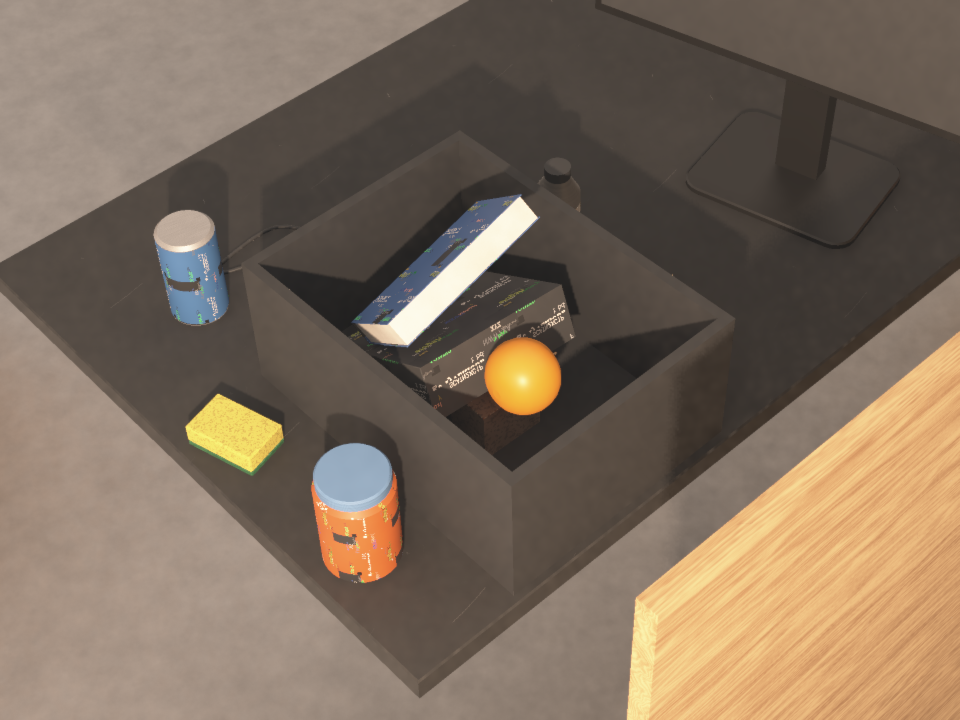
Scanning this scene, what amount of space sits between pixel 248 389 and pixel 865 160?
0.797 metres

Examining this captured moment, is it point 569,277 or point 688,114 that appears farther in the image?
point 688,114

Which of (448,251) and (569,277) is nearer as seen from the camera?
(448,251)

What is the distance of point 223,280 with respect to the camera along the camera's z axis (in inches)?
72.84

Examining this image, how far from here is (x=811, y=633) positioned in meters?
1.329

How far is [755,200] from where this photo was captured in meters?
1.968

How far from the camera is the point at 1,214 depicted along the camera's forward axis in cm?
330.4

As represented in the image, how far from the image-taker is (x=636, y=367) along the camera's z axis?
1.779 meters

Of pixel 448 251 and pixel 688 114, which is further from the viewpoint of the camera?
pixel 688 114

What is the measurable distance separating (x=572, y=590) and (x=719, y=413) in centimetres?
100.0

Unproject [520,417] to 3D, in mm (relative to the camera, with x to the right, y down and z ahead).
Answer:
(42, 60, 1720)

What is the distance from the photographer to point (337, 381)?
166.0 centimetres

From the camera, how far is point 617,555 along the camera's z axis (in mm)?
2701

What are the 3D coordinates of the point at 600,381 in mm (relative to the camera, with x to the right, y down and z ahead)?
(130, 23, 1789)

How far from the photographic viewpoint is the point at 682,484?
1.719 m

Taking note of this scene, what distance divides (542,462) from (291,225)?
1.969 ft

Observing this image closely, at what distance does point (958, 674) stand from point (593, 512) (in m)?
0.462
